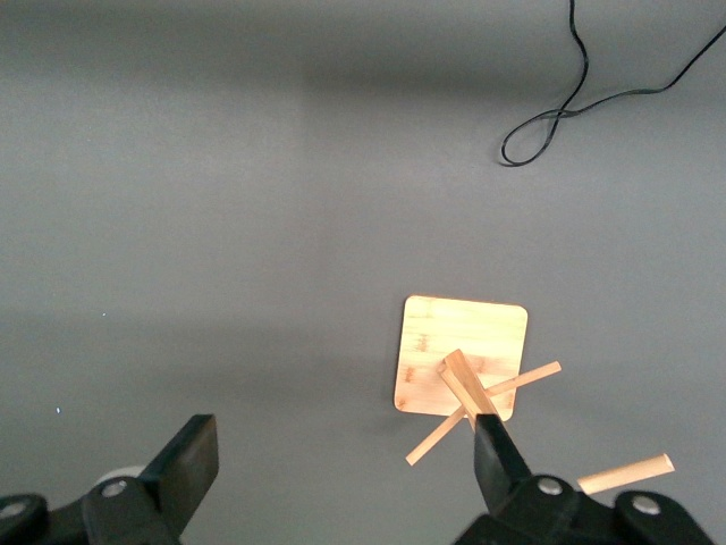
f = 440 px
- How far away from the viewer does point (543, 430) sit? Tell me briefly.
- Maybe 60.0 cm.
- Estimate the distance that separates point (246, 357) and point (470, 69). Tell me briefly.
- About 47.0 cm, straight-line.
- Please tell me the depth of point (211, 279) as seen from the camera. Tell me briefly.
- Around 58.5 cm.
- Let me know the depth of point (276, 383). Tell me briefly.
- Maybe 60.3 cm.
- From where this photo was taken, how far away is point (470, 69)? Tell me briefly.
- 53.5 cm or so.
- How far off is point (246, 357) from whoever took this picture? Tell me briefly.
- Approximately 59.9 cm.
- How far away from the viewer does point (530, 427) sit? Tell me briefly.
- Approximately 60.0 cm.
